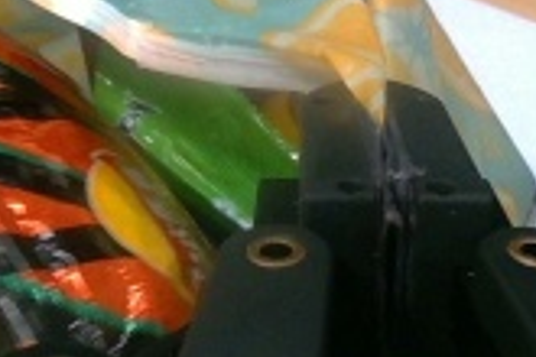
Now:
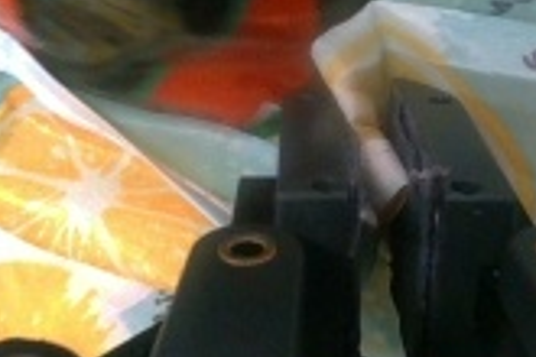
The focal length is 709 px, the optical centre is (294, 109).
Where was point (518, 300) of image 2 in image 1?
on the gripper
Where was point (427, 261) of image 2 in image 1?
on the gripper
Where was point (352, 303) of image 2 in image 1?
on the gripper
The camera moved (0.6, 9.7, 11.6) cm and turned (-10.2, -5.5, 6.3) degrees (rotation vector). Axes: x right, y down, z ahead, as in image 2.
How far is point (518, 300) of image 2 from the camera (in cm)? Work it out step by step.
Match in image 1: it moves with the camera, so can't triangulate
Estimated depth ≈ 6.7 cm
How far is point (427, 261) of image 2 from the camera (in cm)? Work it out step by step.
Match in image 1: it moves with the camera, so can't triangulate
Estimated depth ≈ 7.7 cm
